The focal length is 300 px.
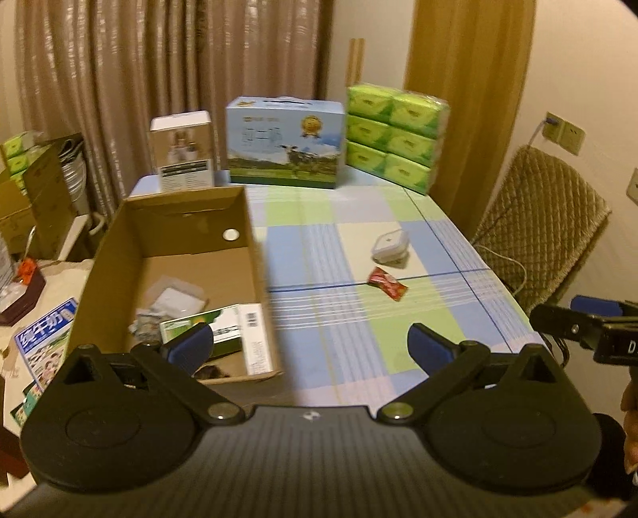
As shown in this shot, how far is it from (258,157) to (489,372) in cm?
70.2

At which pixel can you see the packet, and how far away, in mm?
[388,282], 494 mm

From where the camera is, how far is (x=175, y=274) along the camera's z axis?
0.479 metres

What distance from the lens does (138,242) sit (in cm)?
47.7

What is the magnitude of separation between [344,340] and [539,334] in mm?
375

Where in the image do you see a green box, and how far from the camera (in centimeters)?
(223, 325), 37.1 centimeters

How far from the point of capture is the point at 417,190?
2.523ft

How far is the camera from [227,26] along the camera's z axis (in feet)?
3.677

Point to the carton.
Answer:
(255, 259)

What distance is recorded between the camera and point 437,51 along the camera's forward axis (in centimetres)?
65.7

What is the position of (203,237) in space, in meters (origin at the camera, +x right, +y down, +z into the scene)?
(-0.191, -0.028, 0.508)

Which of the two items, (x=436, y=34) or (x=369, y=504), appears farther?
(x=436, y=34)

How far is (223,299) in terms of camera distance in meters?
0.450

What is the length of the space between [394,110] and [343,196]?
0.876 ft

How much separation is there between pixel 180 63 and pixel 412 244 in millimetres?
1370

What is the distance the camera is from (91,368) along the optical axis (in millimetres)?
70

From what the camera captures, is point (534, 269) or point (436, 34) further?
point (534, 269)

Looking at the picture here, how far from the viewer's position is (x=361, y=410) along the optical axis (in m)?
0.061

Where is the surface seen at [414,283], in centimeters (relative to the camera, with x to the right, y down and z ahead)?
(18.5, 5.5, 51.1)

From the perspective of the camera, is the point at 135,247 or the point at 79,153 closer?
the point at 135,247
